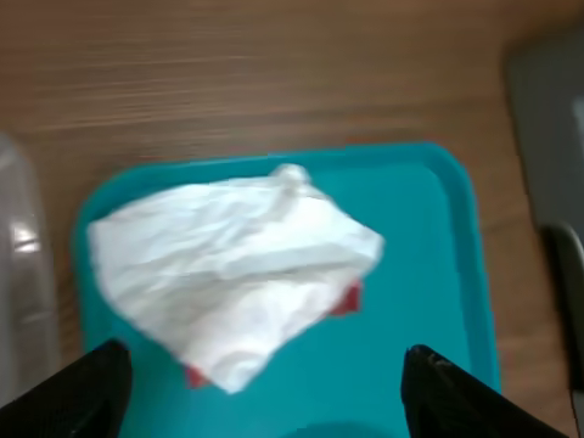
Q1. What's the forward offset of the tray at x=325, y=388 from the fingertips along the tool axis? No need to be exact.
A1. 14 cm.

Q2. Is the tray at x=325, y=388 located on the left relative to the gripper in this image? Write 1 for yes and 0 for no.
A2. 0

